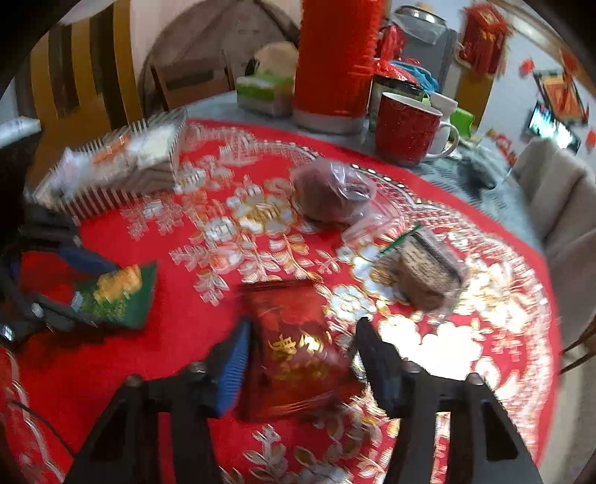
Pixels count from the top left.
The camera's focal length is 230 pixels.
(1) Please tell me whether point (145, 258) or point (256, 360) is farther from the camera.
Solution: Point (145, 258).
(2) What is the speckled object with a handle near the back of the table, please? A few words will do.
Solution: A red mug
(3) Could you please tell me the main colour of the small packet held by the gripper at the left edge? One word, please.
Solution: Green
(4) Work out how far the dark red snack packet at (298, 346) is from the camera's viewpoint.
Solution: 9.5 centimetres.
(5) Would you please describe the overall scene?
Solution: A round table is covered with a bright cloth decorated with gold and white floral patterns, and several small wrapped packets are spread across it. Black robotic grippers reach in from the bottom and the left edge. A mug, a basket and other household items sit towards the back, with chairs and wall decorations in the background.
